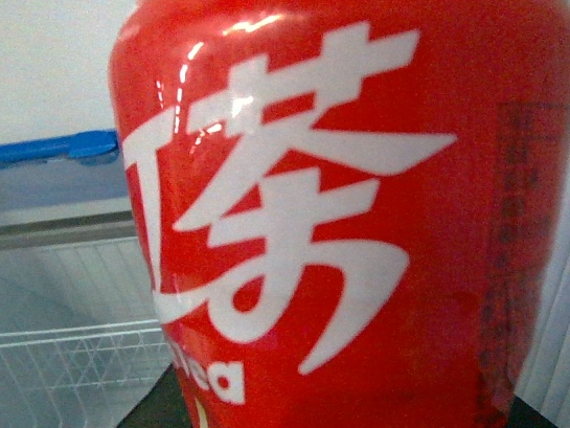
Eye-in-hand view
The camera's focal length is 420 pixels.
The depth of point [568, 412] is 578 millimetres.
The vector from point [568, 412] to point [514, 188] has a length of 687 millimetres.
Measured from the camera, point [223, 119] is 55 millimetres away.
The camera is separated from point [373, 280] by 56 millimetres.
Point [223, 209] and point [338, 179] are 16 millimetres apart.
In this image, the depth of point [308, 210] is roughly 55 millimetres.
